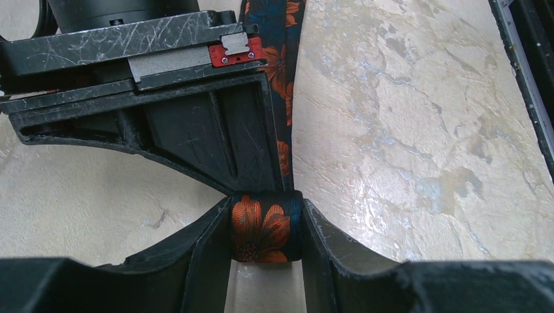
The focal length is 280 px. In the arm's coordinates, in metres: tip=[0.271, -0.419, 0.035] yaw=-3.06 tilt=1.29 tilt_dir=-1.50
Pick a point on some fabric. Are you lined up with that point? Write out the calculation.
Fabric: pixel (266, 231)
Going straight down, the gripper lands at: (266, 204)
Error right in the picture ≈ 0.001 m
Error up in the picture ≈ -0.017 m
Picture right, in the arm's axes = (cos(yaw), sin(yaw)) = (cos(-3.06), sin(-3.06)) = (-0.997, -0.082)
Picture up, in the arm's axes = (-sin(yaw), cos(yaw)) = (0.082, -0.997)
Move = error right × picture right + error up × picture up = 0.001 × (-0.997, -0.082) + (-0.017) × (0.082, -0.997) = (-0.002, 0.017) m
New position = tip + move = (0.271, -0.419) + (-0.002, 0.017) = (0.269, -0.402) m
Length of the move = √((-0.002)² + 0.017²) = 0.017 m
Lined up (within 0.02 m)? 0.017 < 0.02, so yes
